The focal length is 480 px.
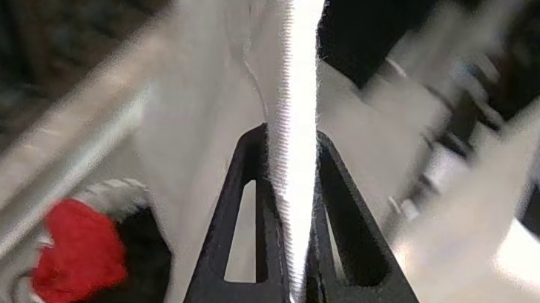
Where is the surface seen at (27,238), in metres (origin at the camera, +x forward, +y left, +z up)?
(1.213, 0.637, -0.229)

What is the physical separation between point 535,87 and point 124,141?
113.3 cm

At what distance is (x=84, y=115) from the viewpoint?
1172mm

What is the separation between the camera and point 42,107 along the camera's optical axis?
1.112 meters

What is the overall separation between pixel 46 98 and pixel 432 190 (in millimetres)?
938

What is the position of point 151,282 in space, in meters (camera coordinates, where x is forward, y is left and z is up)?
(0.928, 0.234, -0.259)

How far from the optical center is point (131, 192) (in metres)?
1.047

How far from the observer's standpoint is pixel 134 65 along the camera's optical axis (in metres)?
1.289

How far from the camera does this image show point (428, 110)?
1.816 m

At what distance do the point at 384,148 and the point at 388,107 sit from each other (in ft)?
0.633

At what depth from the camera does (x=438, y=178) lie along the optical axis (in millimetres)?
542

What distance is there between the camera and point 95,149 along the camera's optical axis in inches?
51.78

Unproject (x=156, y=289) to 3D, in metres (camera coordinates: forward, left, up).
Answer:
(0.919, 0.221, -0.269)

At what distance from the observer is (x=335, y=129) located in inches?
65.97

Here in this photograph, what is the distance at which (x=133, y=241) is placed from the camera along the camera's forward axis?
3.207 feet

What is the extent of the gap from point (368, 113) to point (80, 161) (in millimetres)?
997
